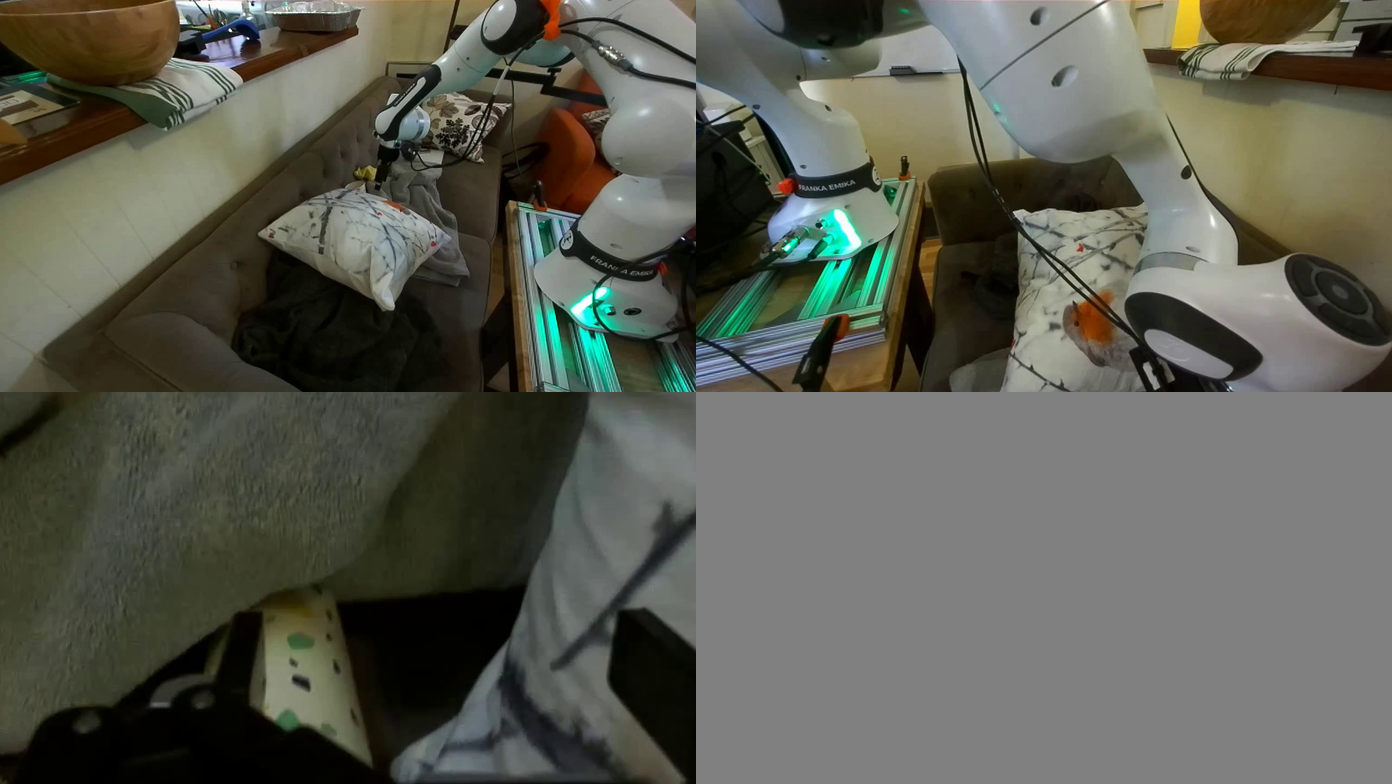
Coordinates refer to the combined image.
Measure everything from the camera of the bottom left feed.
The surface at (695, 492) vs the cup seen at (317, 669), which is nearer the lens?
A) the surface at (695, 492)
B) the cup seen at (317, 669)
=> A
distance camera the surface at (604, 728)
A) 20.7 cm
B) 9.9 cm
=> A
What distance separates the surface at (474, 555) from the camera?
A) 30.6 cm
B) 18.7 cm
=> A
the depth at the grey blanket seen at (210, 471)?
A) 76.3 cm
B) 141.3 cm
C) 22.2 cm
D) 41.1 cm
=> C
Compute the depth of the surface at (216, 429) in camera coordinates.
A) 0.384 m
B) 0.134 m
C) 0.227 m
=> C
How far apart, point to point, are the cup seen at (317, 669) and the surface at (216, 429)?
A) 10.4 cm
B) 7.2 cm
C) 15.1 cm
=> A
